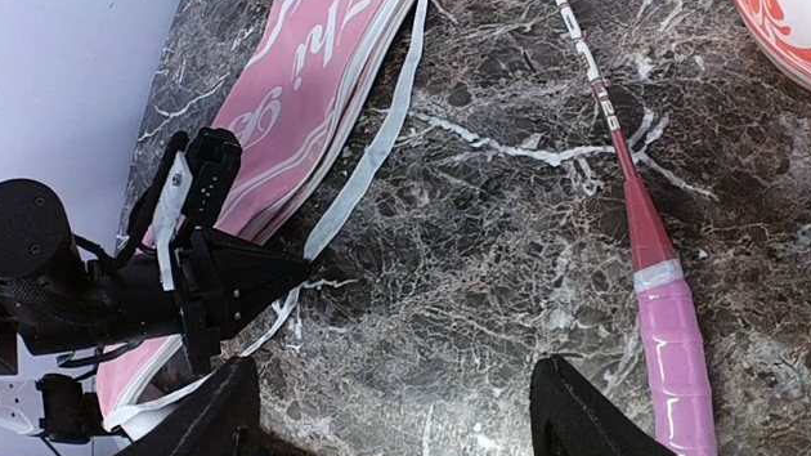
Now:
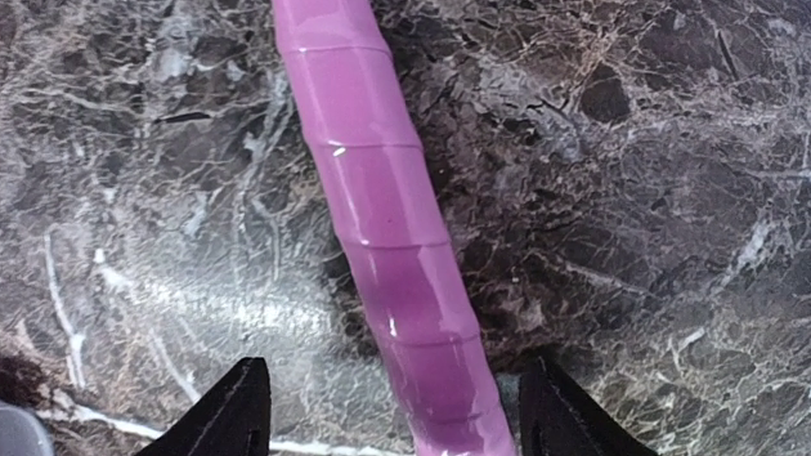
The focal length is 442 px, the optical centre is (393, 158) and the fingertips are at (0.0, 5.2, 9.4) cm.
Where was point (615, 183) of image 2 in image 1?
out of view
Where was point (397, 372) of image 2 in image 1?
out of view
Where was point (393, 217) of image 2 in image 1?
[690, 433]
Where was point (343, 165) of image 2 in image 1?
[671, 406]
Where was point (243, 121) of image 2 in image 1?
[605, 363]
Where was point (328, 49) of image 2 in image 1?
[672, 343]
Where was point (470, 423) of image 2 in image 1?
out of view
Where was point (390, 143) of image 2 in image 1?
[696, 395]
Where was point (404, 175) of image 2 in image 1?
[700, 411]
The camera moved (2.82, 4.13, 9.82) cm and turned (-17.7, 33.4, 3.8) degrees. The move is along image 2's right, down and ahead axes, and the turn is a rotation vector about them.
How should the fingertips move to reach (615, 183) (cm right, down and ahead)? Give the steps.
Same point in image 1: out of view, so can't triangulate
Estimated depth: about 11.8 cm
Right of the camera: about 6.5 cm
Down from the camera: about 0.7 cm
From the fingertips = (right, down, depth) - fingertips = (6.5, 0.7, 11.8) - (0.0, 5.2, 9.4) = (6.5, -4.5, 2.4) cm
Between the fingers? no
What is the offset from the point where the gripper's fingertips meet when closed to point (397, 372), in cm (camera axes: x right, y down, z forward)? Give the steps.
Same point in image 1: out of view, so can't triangulate
Estimated depth: about 10.5 cm
Right of the camera: about 0.1 cm
Down from the camera: about 5.5 cm
From the fingertips = (right, down, depth) - fingertips = (0.1, 5.5, 10.5) - (0.0, 5.2, 9.4) = (0.1, 0.3, 1.1) cm
Between the fingers? maybe
